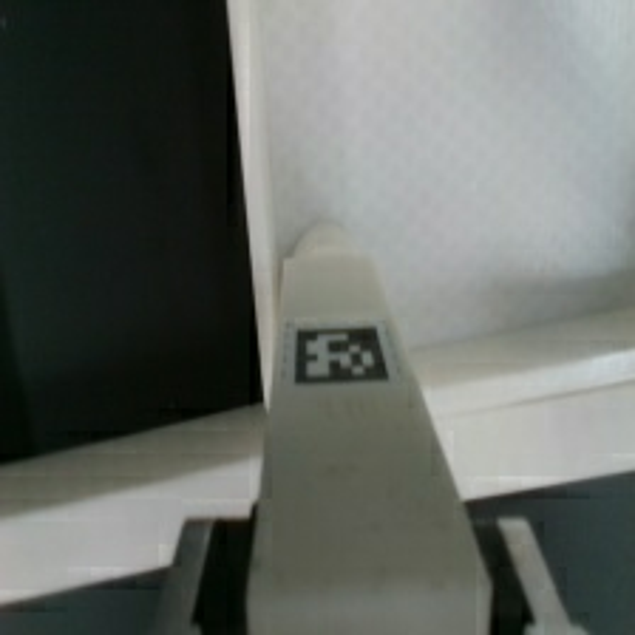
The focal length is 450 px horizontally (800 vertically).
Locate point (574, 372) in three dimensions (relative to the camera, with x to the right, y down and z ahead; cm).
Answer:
(9.5, 1.3, 16.9)

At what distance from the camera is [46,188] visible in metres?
0.180

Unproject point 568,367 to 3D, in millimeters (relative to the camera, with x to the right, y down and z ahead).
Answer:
(92, 12, 169)

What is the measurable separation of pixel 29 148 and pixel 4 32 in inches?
1.00

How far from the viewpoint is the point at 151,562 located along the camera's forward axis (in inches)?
6.86

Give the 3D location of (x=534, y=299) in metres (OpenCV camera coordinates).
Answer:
(0.090, -0.003, 0.191)

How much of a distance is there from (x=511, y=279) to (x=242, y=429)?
11.8 centimetres

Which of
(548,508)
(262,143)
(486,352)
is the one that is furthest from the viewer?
(548,508)

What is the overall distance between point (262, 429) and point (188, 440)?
0.032 m

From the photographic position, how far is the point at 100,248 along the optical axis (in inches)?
7.24

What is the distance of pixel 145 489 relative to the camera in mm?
173

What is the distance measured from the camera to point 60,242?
0.183 metres

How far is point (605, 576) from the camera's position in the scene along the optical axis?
21.6 cm

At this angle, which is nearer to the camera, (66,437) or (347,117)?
(347,117)

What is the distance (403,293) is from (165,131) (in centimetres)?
10.3

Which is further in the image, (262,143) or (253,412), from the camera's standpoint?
(253,412)

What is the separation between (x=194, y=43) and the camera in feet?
0.564

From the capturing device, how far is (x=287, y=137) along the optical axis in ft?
0.583

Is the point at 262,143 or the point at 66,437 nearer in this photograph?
the point at 262,143

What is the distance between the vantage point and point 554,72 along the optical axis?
17.6cm

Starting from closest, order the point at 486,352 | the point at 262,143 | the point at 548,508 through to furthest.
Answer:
1. the point at 262,143
2. the point at 486,352
3. the point at 548,508

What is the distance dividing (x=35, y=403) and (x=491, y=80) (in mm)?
205
